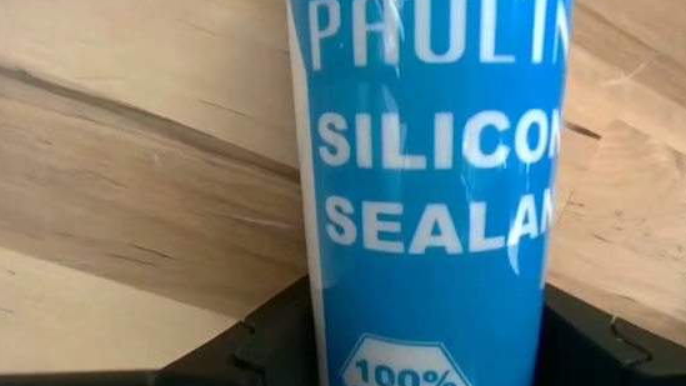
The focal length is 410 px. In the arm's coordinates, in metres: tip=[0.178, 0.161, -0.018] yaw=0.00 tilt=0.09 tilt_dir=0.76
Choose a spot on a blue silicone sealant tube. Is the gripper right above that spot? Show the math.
Blue silicone sealant tube: at (431, 201)
Going straight down, the gripper lands at: (417, 284)
Error right in the image ≈ -0.005 m, after correcting for the viewing angle (in raw pixels, the point is right of the landing spot)
Error up in the image ≈ 0.035 m
Image right, in the arm's axes = (cos(yaw), sin(yaw)) = (cos(0.00), sin(0.00)) = (1.000, 0.000)
Image up, in the arm's axes = (-sin(yaw), cos(yaw)) = (0.000, 1.000)
Move = error right × image right + error up × image up = -0.005 × (1.000, 0.000) + 0.035 × (0.000, 1.000) = (-0.005, 0.035) m
Target = tip + move = (0.178, 0.161) + (-0.005, 0.035) = (0.173, 0.196) m
Distance to move = √((-0.005)² + 0.035²) = 0.035 m
Lined up (within 0.02 m)? 0.035 ≥ 0.02, so no
